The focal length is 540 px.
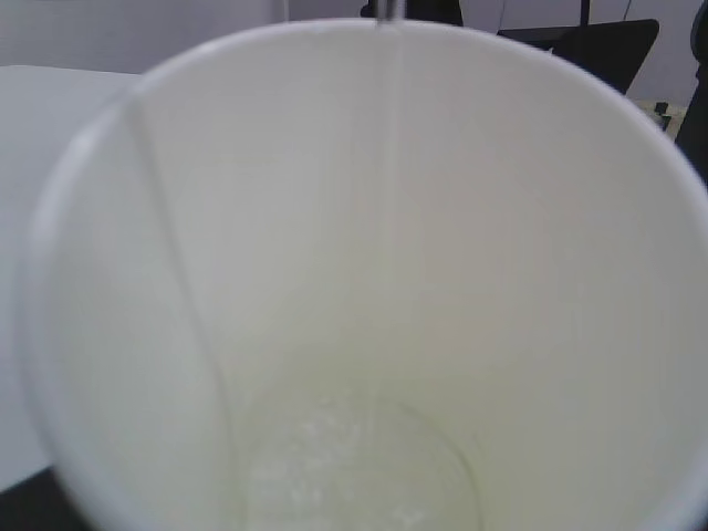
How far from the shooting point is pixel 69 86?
59.1 cm

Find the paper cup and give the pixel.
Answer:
[365,277]

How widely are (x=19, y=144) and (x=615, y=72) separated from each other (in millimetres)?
1096

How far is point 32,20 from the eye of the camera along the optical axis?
0.687 m

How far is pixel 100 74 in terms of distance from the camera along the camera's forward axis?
0.624 meters

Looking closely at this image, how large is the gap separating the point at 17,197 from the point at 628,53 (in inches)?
44.29

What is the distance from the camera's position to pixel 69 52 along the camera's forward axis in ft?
2.474

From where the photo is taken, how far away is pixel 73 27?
75.3cm

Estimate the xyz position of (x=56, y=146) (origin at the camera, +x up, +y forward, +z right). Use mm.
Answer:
(90, 487, -264)

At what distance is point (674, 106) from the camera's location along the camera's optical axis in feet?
6.876

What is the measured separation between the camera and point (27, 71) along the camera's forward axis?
2.028ft

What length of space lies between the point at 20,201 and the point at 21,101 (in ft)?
0.648

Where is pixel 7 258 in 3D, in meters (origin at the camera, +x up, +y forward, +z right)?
(-0.007, 0.365, -0.231)

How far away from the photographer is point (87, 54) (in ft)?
2.580
